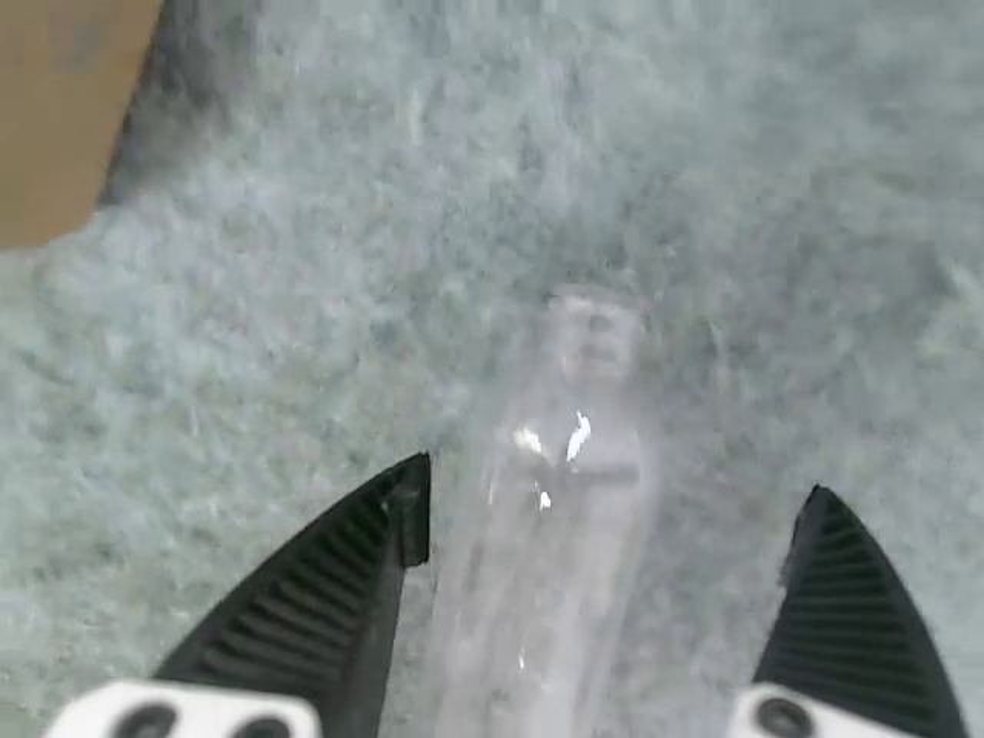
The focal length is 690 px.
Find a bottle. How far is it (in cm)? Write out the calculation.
Pixel: (551, 523)
Opposite edges: (459, 498), (641, 549)
Apparent size = √((641 - 459)² + (549 - 498)²) = 189 px
Physical size ≈ 4.9 cm
Depth = focal length · physical size / apparent size = 690 · 4.9 / 189 = 17.9 cm
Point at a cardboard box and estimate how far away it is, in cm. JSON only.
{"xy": [42, 188], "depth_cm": 13.3}
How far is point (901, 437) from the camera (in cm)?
17.2
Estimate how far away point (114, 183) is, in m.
0.146
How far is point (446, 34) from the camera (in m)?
0.140
